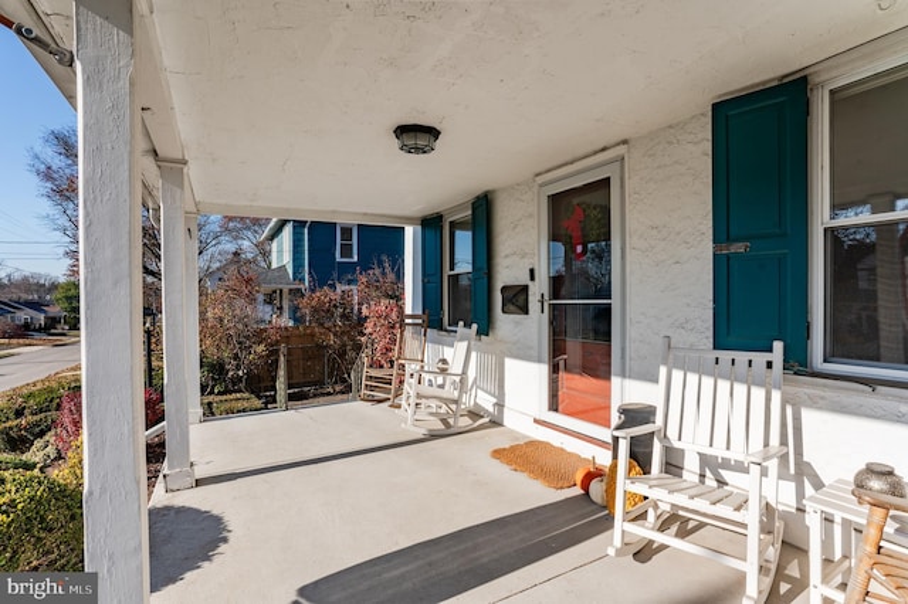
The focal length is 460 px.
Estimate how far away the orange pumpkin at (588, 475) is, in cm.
306.1
